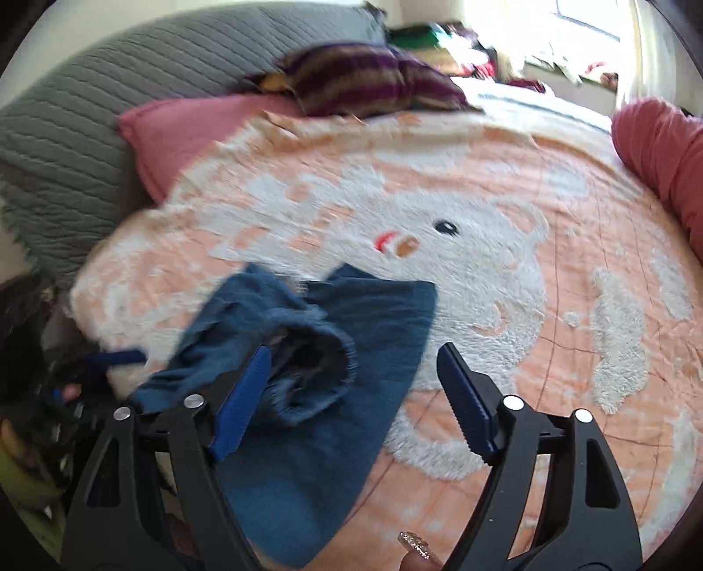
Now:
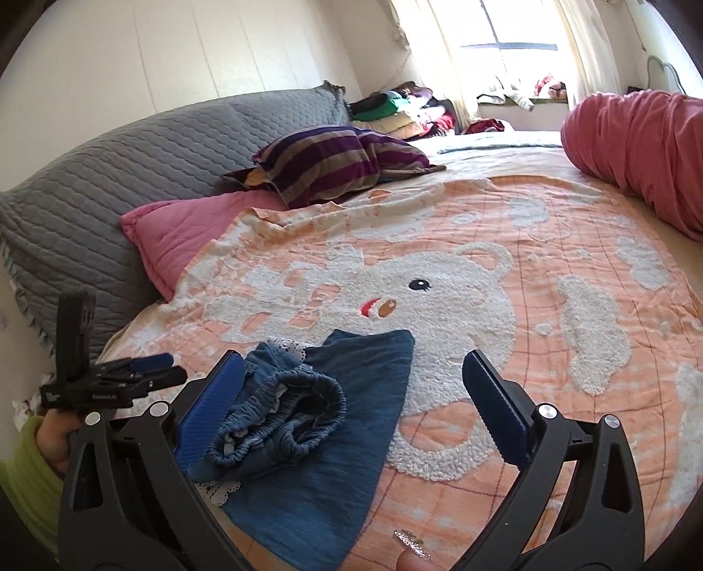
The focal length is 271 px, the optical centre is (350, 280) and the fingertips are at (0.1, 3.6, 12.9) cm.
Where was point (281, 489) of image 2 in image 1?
[257, 459]
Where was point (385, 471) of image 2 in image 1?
[381, 457]
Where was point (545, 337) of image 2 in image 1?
[572, 329]
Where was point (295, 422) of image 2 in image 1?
[289, 381]
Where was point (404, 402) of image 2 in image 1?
[415, 374]
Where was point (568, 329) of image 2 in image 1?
[597, 329]
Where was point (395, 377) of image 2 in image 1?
[410, 342]
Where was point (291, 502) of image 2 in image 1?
[266, 478]
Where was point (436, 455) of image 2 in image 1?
[441, 447]
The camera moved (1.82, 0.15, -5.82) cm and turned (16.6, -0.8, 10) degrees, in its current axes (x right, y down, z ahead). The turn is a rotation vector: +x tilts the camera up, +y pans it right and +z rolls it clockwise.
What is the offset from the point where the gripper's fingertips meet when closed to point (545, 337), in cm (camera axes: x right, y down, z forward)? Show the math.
Match in image 1: (572, 329)
Lens distortion: too large to triangulate
Estimated depth ≈ 22.8 cm
Right of the camera ≈ 20.5 cm
Down from the camera ≈ 6.1 cm
From the fingertips = (right, down, depth) − fingertips = (20.5, 6.1, 22.8) − (0.1, 3.6, 12.9) = (20.4, 2.5, 9.9) cm
If I closed now, would that point be between the fingertips? no
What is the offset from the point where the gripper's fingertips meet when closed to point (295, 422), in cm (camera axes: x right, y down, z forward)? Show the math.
Match in image 1: (289, 381)
Lens distortion: too large to triangulate
Estimated depth ≈ 19.8 cm
Right of the camera ≈ -4.6 cm
Down from the camera ≈ 11.7 cm
From the fingertips = (right, down, depth) − fingertips = (-4.6, 11.7, 19.8) − (0.1, 3.6, 12.9) = (-4.7, 8.1, 6.9) cm
If I closed now, would that point be between the fingertips? no
